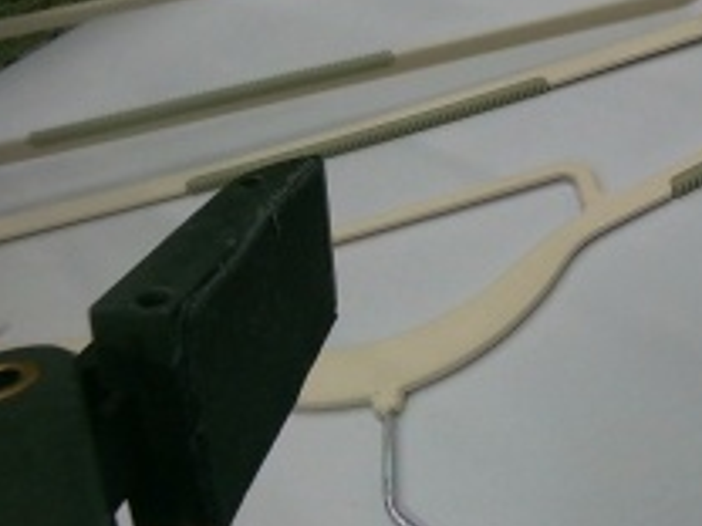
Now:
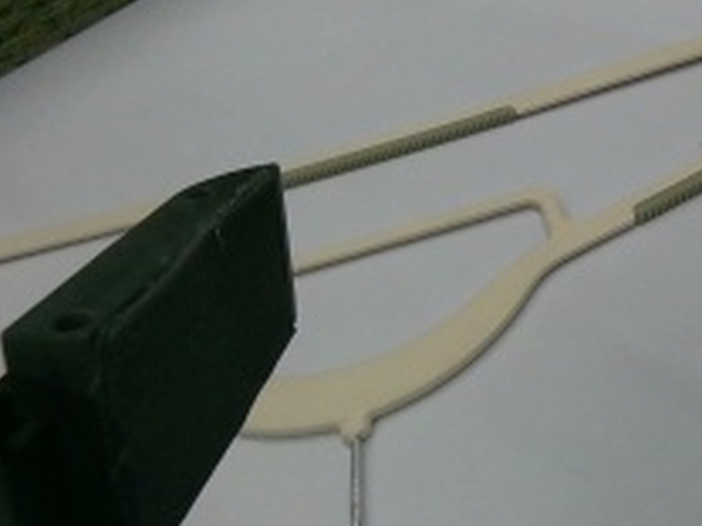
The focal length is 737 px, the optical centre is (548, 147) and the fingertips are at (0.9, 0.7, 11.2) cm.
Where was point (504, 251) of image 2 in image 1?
[537, 224]
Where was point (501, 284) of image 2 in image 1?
[534, 258]
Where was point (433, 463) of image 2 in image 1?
[466, 438]
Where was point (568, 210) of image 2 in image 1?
[603, 183]
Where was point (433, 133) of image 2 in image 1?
[466, 103]
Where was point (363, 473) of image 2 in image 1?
[395, 447]
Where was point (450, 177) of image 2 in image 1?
[483, 148]
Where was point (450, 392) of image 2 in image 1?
[482, 367]
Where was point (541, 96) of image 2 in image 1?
[575, 65]
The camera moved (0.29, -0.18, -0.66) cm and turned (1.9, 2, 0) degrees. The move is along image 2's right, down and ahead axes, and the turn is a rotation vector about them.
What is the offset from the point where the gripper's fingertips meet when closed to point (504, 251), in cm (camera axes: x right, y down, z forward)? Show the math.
Same point in image 1: (537, 224)
Lens distortion: small
With the camera's turn undone = (537, 224) rotated by (-1.9, -2, 0) degrees = (511, 249)
Shift in x = 511 - 504 = 7 px, too small to triangulate
Depth ≈ 24.8 cm
Right of the camera = (x - centre x) * depth / focal length = (504 - 548) * 24.8 / 737 = -1.5 cm
Down from the camera = (y - centre y) * depth / focal length = (251 - 147) * 24.8 / 737 = 3.5 cm
Offset = (right, down, depth) - fingertips = (-1.5, 3.5, 24.8) - (0.9, 0.7, 11.2) = (-2.4, 2.8, 13.6) cm
Between the fingers? no
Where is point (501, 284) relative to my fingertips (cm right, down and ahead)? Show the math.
Same point in image 1: (534, 258)
Lens distortion: small
With the camera's turn undone = (534, 258) rotated by (-1.9, -2, 0) degrees = (508, 283)
Shift in x = 508 - 501 = 7 px, too small to triangulate
Depth ≈ 23.5 cm
Right of the camera = (x - centre x) * depth / focal length = (501 - 548) * 23.5 / 737 = -1.5 cm
Down from the camera = (y - centre y) * depth / focal length = (284 - 147) * 23.5 / 737 = 4.4 cm
Offset = (right, down, depth) - fingertips = (-1.5, 4.4, 23.5) - (0.9, 0.7, 11.2) = (-2.4, 3.7, 12.3) cm
Between the fingers? no
